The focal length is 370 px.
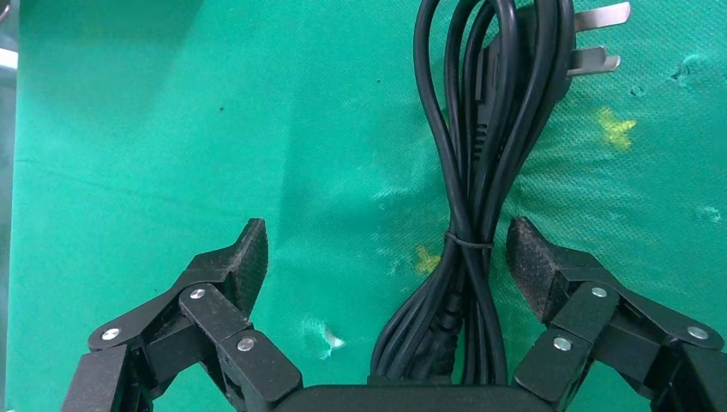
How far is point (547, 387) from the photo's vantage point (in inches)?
2.84

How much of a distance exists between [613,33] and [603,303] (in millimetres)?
111

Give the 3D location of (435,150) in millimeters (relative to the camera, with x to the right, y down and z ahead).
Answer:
(32, -28, 171)

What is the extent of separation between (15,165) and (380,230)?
321 millimetres

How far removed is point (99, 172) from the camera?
26.7 cm

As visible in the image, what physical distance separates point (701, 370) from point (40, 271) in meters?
0.407

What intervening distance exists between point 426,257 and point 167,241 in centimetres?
17.3

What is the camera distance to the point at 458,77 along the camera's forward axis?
0.481 ft

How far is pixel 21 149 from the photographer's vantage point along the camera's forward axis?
0.301 m

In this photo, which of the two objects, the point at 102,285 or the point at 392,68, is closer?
the point at 392,68

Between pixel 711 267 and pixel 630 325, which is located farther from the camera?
pixel 711 267

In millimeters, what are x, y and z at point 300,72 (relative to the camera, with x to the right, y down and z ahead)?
(-34, -72, 195)

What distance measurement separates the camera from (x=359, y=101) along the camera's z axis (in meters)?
0.184

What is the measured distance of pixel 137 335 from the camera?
3.62 inches

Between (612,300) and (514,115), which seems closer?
(612,300)

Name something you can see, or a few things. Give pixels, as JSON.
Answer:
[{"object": "data cable", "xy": [467, 215]}]

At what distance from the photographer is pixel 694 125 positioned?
13.7 centimetres

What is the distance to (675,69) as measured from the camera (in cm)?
13.8
